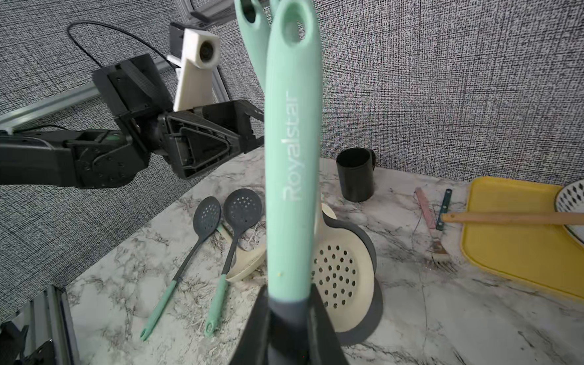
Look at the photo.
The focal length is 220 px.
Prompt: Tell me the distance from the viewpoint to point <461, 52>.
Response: I'd say 408 mm.

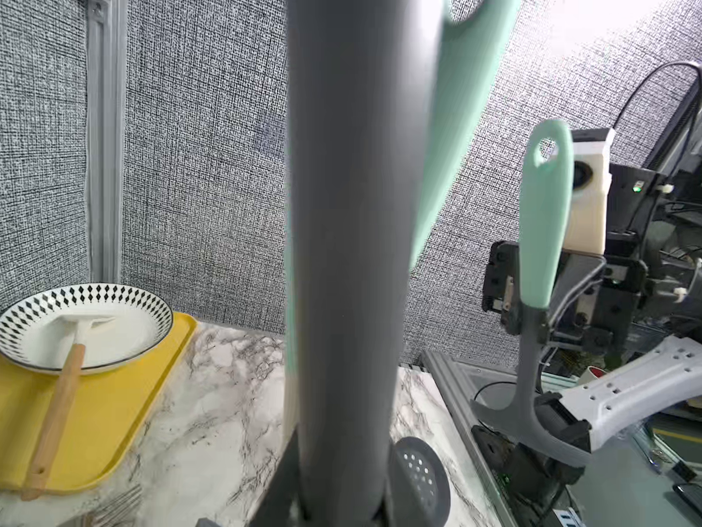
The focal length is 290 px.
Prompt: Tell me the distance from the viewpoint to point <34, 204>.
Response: I'd say 390 mm.

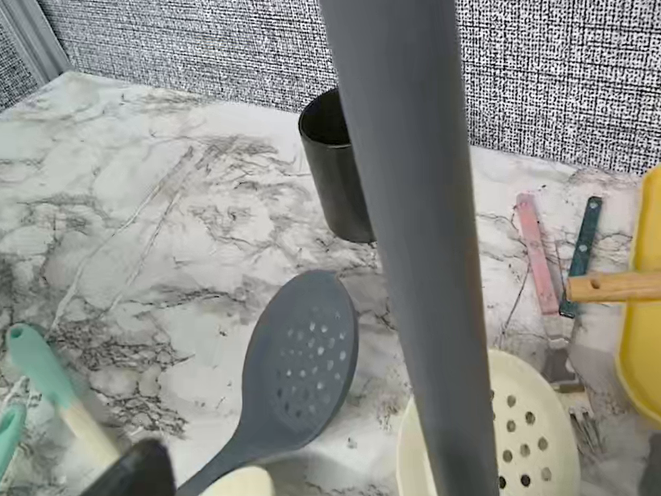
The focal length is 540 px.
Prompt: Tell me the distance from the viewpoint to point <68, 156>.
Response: I'd say 678 mm.

